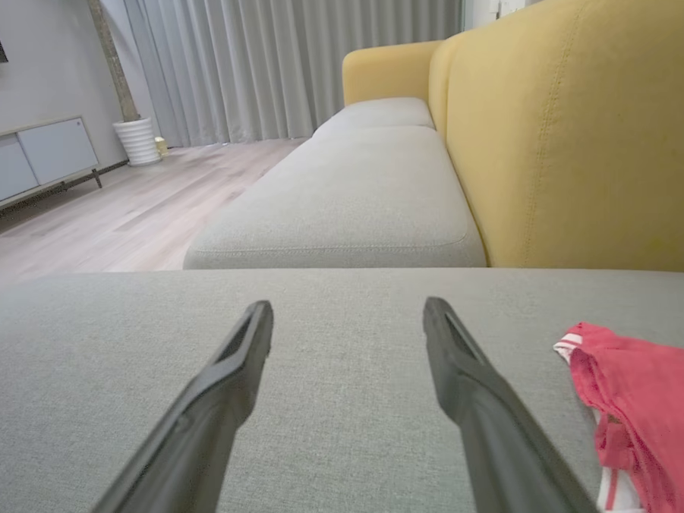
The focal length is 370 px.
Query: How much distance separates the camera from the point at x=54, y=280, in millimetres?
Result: about 569mm
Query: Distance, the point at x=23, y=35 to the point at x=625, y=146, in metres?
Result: about 3.502m
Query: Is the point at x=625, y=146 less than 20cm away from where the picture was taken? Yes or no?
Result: no
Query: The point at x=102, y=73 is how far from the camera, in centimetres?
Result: about 316.7cm
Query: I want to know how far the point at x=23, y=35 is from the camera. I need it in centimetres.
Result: about 250.6cm
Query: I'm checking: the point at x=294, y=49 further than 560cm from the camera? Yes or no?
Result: no
